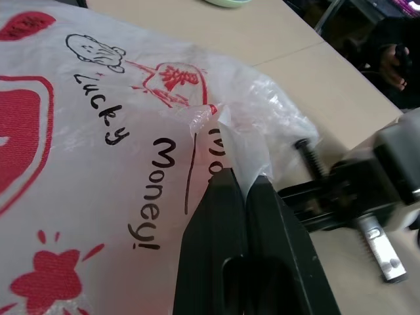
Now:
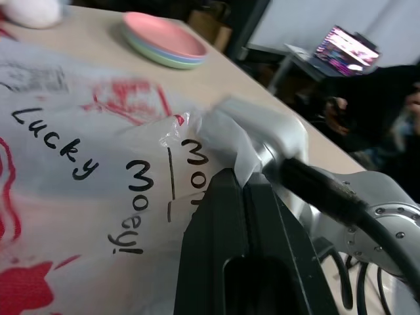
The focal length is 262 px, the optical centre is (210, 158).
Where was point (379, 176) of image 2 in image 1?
out of view
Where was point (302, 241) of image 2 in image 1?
on the gripper
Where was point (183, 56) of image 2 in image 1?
out of view
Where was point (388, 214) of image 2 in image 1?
out of view
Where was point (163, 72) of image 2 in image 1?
[210, 11]
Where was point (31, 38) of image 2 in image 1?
out of view
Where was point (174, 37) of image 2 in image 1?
out of view
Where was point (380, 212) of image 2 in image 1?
out of view
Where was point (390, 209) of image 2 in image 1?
out of view
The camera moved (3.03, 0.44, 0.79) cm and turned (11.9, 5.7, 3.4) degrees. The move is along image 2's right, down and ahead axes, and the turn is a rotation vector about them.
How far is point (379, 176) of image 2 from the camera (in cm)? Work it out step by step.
Match in image 1: out of view, so can't triangulate
Depth ≈ 20.5 cm
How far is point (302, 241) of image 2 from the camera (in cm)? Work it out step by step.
Match in image 1: it moves with the camera, so can't triangulate
Depth ≈ 6.2 cm
